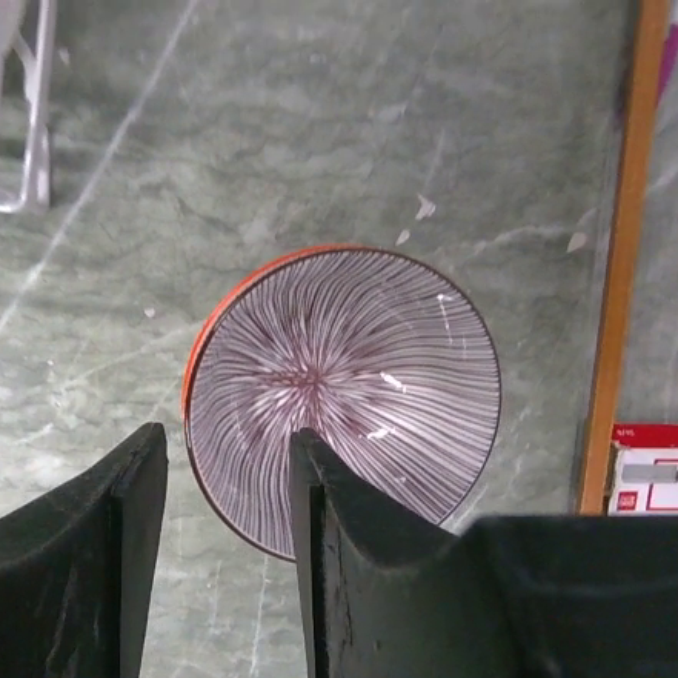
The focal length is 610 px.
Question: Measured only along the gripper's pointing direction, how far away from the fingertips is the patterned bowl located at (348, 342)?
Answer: 3 inches

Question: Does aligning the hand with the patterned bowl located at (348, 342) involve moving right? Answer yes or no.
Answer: yes

